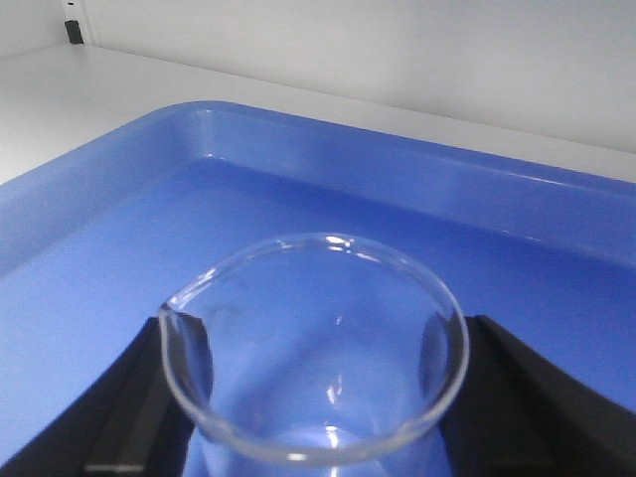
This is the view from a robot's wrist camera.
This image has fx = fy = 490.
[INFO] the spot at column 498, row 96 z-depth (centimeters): 35.1
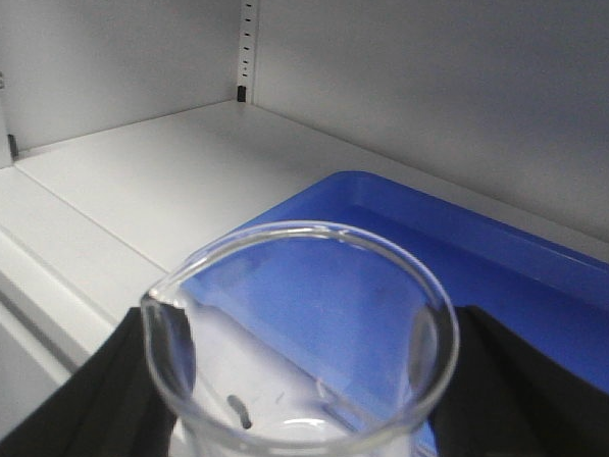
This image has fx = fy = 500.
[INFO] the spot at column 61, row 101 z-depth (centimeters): 56.0
